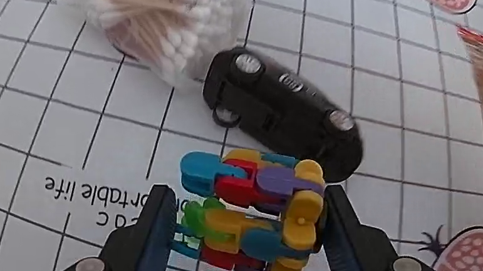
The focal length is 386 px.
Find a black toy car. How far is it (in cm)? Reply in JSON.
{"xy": [284, 111], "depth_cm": 15.2}
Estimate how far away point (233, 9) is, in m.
0.177
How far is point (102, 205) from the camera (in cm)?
15.2
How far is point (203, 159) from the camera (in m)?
0.102
